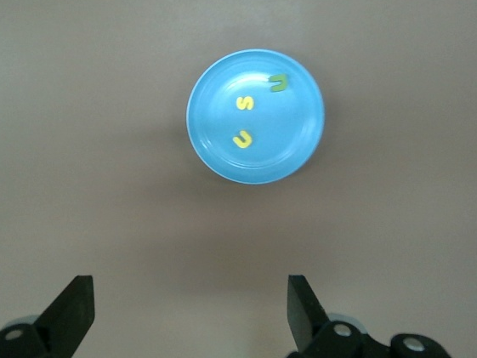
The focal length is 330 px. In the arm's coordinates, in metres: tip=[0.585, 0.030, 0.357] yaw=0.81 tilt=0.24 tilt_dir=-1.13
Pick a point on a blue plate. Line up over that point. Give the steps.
Blue plate: pixel (256, 110)
Spot straight below the gripper: (225, 127)
Error right in the picture ~ 0.046 m
Error up in the picture ~ 0.024 m
Picture right, in the arm's axes = (cos(yaw), sin(yaw)) = (cos(0.81), sin(0.81)) = (0.689, 0.724)
Picture up, in the arm's axes = (-sin(yaw), cos(yaw)) = (-0.724, 0.689)
Move = error right * picture right + error up * picture up = 0.046 * (0.689, 0.724) + 0.024 * (-0.724, 0.689) = (0.014, 0.050) m
Target = tip + move = (0.585, 0.030) + (0.014, 0.050) = (0.599, 0.080) m
Length of the move = sqrt(0.014**2 + 0.050**2) = 0.052 m
Lined up before moving (within 0.02 m)? 0.052 >= 0.02, so no
